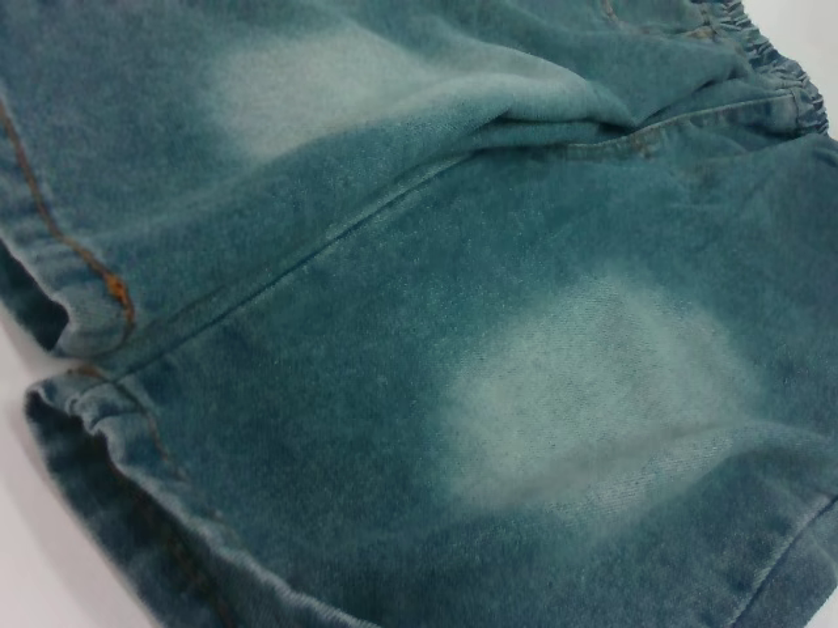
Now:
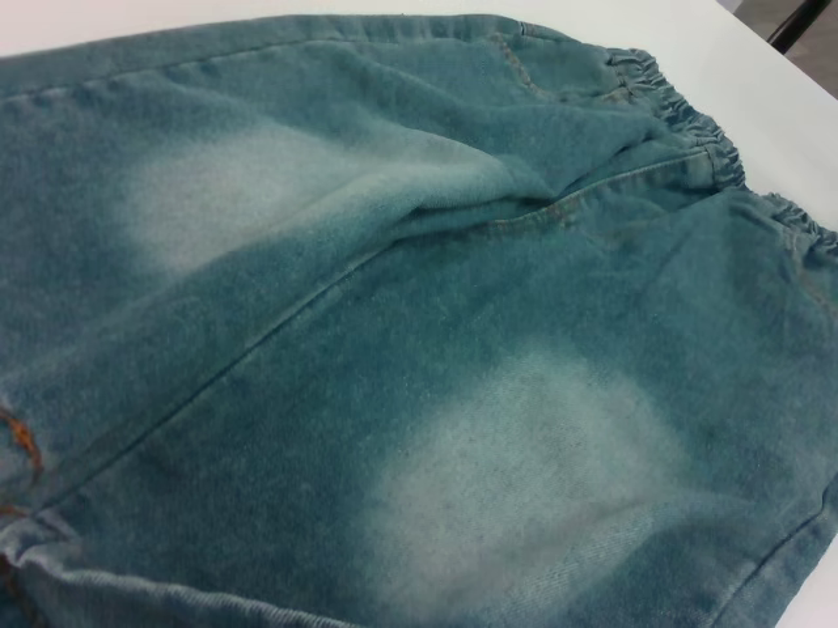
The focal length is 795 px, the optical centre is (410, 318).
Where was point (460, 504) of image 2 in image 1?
[534, 411]
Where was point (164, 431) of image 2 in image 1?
[247, 309]
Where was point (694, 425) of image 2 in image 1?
[771, 361]
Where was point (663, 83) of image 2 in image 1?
[748, 24]
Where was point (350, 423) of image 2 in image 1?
[426, 323]
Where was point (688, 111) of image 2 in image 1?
[772, 55]
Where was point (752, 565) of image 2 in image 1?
[825, 500]
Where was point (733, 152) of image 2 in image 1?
[818, 99]
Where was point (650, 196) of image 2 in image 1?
[731, 135]
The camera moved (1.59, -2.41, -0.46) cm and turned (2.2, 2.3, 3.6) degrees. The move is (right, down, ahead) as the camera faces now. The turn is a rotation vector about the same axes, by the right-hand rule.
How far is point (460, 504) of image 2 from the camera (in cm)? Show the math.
Match in image 1: (534, 411)
Lens distortion: small
With the camera's turn undone = (534, 411) rotated by (-2.2, -2.3, -3.6) degrees = (509, 434)
Disparity in y = 434 - 504 = -70 px
Pixels from centre = 434 - 318 = 116 px
Depth = (focal length * move down - pixels from centre * move ahead) / disparity = (795 * (-2.41) - 116 * (-0.46)) / (-70) = (-1915.95 - (-53.36)) / (-70) = -1862.59 / (-70) = 26.6 cm
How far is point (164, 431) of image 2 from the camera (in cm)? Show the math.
Match in image 1: (247, 309)
Lens distortion: small
With the camera's turn undone = (247, 309) rotated by (-2.2, -2.3, -3.6) degrees = (214, 351)
Disparity in y = 351 - 431 = -80 px
Pixels from centre = 351 - 318 = 33 px
Depth = (focal length * move down - pixels from centre * move ahead) / disparity = (795 * (-2.41) - 33 * (-0.46)) / (-80) = (-1915.95 - (-15.18)) / (-80) = -1900.77 / (-80) = 23.8 cm
